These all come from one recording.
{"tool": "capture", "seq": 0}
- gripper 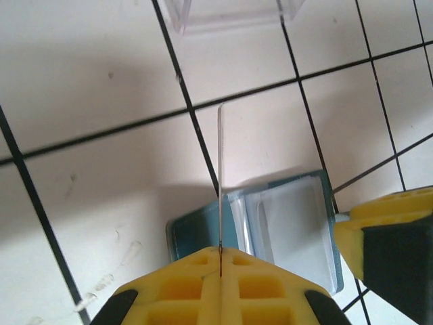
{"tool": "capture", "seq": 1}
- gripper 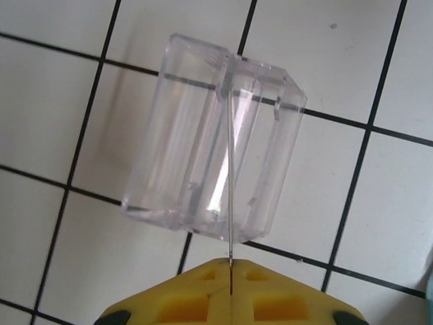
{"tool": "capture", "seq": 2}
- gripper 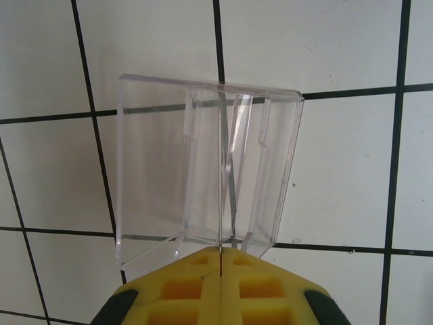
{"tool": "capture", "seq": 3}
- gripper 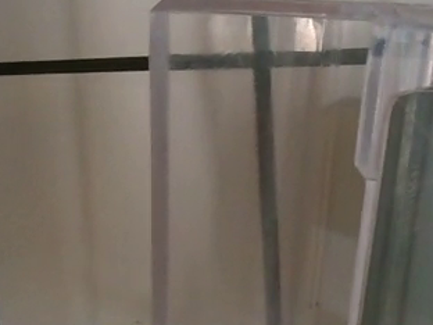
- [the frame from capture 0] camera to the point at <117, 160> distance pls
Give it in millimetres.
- About 156 mm
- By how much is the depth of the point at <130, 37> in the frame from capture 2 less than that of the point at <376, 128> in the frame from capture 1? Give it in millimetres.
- 41 mm
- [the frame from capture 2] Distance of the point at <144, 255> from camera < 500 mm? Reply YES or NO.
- YES
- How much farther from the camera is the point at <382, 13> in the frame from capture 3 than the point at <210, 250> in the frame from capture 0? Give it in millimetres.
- 42 mm
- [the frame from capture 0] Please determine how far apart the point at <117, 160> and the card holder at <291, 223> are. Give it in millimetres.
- About 129 mm
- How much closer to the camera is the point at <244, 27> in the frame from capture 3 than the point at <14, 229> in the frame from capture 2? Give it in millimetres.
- 112 mm
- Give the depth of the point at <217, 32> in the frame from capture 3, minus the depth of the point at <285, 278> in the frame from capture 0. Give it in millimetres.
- 73 mm
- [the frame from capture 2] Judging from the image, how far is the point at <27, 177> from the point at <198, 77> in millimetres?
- About 177 mm
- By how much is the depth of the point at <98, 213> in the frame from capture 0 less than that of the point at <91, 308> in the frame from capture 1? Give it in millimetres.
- 96 mm
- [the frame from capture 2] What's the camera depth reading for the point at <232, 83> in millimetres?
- About 168 mm
